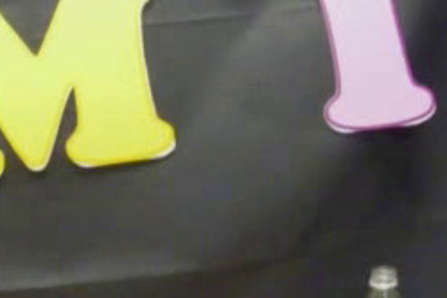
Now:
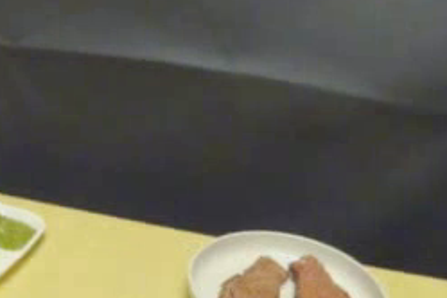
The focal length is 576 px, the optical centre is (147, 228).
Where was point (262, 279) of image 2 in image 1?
out of view
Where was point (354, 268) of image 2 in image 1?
out of view
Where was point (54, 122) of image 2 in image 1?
out of view
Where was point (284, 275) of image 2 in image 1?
out of view
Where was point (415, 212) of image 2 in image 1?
out of view
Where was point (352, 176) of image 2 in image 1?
out of view
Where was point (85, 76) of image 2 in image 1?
out of view
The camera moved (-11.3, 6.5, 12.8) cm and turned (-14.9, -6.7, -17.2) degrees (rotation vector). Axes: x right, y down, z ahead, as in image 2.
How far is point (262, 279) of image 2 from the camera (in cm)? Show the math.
In image 1: out of view, so can't triangulate
Depth by eye ≈ 57.1 cm
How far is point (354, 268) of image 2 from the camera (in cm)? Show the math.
In image 1: out of view, so can't triangulate
Depth by eye ≈ 58.0 cm
